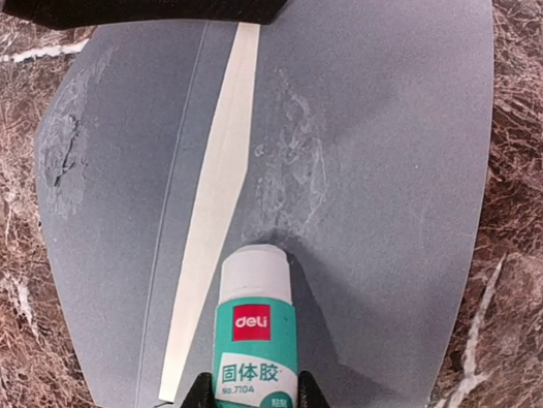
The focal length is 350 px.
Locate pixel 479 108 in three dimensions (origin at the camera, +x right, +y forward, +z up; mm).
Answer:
(74, 109, 34)

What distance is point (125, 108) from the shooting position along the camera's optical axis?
12.9 cm

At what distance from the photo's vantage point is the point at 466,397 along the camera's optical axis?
0.106 meters

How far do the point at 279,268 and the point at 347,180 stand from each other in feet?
0.122

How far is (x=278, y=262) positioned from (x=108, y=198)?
73mm

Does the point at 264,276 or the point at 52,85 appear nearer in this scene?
the point at 264,276

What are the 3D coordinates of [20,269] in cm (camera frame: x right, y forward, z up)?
(-11.9, 13.7, -3.1)

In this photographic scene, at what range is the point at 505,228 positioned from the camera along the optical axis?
10.6cm

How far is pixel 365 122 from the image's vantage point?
115mm

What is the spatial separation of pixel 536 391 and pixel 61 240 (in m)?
0.208

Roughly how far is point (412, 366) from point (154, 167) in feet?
0.384

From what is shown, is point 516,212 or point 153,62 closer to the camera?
point 516,212

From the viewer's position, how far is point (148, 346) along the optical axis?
0.406 feet

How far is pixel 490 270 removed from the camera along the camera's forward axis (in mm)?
107

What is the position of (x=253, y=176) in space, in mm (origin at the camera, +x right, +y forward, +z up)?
(-6, 120, 9)

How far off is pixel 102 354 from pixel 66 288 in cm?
3.2

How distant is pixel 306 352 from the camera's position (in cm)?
11.3

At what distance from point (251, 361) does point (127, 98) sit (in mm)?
108

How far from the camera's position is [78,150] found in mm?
132

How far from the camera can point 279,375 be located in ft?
0.255

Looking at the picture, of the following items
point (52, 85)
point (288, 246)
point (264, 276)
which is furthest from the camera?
point (52, 85)

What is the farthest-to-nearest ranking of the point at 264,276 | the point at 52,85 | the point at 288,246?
the point at 52,85 > the point at 288,246 > the point at 264,276

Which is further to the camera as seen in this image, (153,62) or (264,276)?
(153,62)
